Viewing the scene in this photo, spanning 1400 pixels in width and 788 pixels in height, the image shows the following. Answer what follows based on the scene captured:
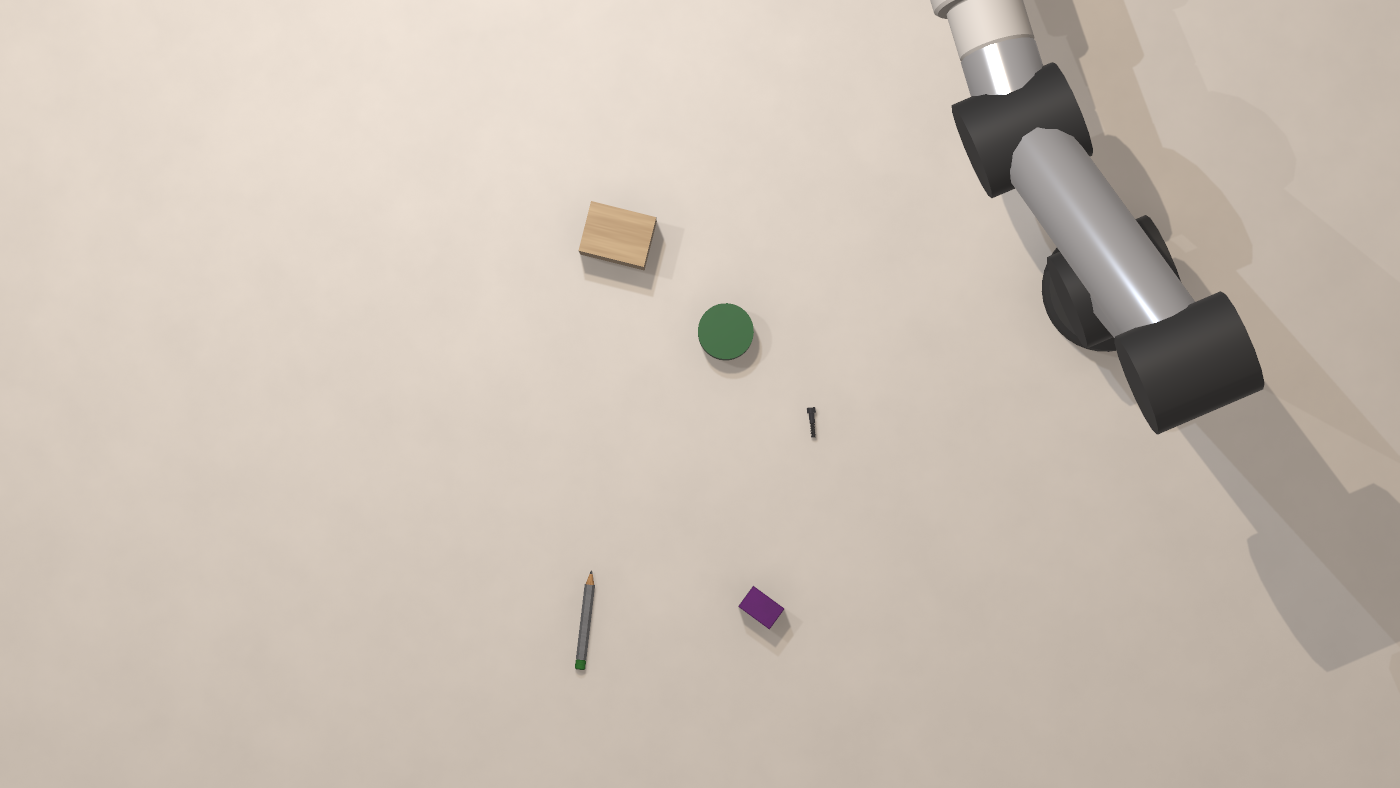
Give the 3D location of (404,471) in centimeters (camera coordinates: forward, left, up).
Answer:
(323.1, 25.8, -6.8)

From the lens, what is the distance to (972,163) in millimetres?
3111

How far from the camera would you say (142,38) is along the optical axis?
3.25 m

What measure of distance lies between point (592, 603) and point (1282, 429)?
2.039ft

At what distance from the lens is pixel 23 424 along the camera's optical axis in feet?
10.61

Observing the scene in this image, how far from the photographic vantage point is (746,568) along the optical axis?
10.590 feet

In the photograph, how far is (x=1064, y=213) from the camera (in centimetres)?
299.8

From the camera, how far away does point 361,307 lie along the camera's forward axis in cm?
323.7

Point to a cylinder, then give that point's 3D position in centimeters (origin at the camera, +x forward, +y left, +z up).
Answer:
[725, 331], at (320.9, -2.2, 5.4)

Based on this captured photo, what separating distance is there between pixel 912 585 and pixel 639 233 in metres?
0.39

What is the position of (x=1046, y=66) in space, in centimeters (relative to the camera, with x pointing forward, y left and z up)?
(307.3, -28.8, 27.2)

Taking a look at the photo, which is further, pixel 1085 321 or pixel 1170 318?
pixel 1085 321

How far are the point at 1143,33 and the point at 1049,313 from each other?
0.26 meters

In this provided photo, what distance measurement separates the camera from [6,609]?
3227 mm

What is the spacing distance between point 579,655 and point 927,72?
59.4 cm

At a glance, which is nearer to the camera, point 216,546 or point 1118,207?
point 1118,207

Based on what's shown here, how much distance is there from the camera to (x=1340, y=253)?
3238mm
